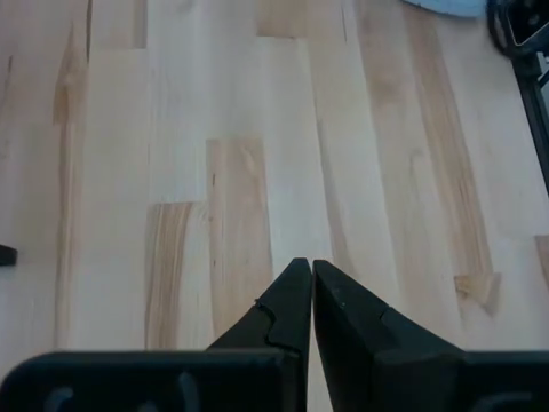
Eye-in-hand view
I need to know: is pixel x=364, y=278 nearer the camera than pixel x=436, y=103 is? Yes
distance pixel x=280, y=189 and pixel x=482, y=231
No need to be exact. Roughly 16cm
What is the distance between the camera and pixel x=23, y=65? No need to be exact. Roughly 28cm
